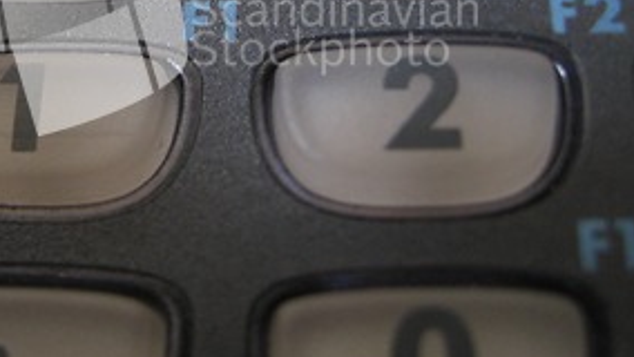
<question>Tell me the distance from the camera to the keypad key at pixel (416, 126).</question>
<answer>70mm.</answer>
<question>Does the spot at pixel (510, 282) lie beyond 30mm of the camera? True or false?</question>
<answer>true</answer>
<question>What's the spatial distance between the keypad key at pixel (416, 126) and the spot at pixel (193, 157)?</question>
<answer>~9mm</answer>
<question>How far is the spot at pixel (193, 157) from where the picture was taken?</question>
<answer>Roughly 70mm.</answer>
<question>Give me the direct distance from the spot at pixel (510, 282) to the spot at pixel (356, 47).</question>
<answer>Estimated: 11mm.</answer>
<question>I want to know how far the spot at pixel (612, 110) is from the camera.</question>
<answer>About 69mm.</answer>
